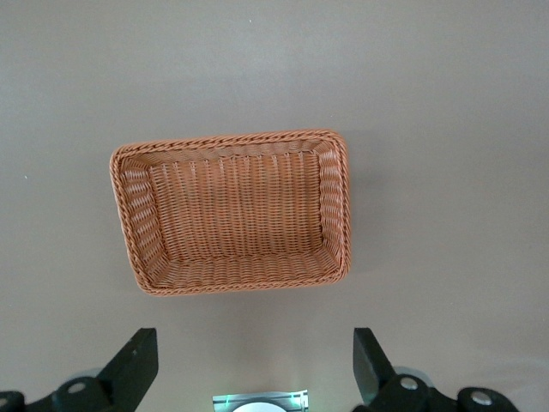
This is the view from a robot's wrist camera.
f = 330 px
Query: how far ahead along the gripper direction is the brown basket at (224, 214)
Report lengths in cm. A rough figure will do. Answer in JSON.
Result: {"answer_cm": 39}
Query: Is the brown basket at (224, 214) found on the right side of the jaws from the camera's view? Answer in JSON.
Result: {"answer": false}
